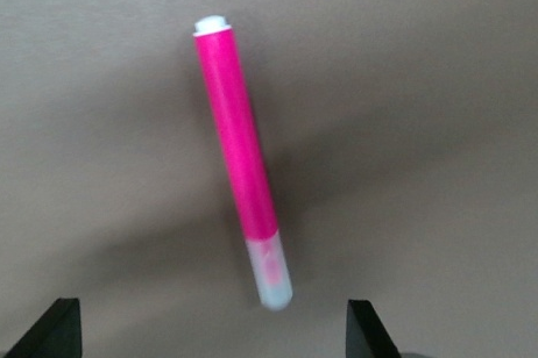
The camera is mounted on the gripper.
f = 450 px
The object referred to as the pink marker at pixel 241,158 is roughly 0.130 m long.
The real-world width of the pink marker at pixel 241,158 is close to 0.015 m.
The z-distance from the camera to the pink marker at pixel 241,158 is 0.178 m.
